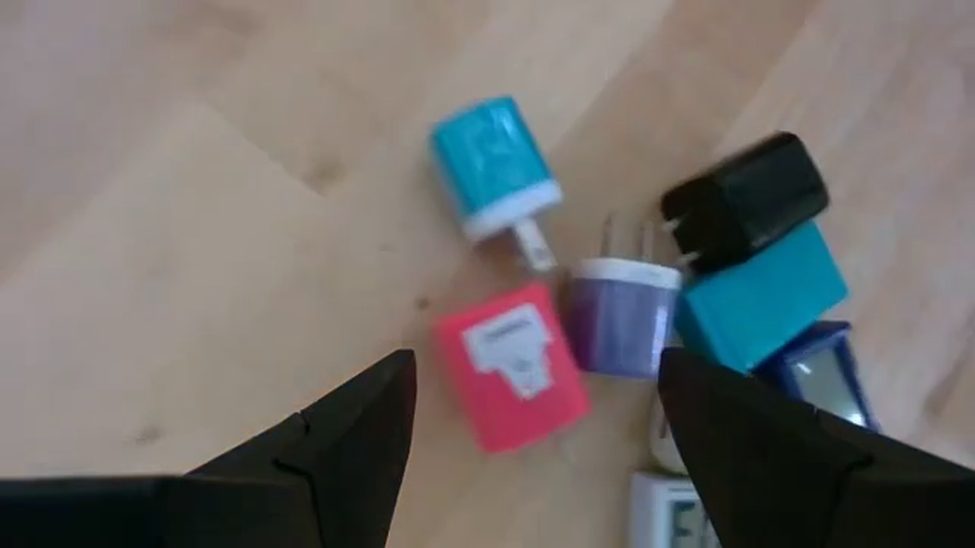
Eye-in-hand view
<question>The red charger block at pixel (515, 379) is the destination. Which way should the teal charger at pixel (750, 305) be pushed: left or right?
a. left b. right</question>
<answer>a</answer>
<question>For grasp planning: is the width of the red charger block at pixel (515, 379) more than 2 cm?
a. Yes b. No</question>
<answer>a</answer>
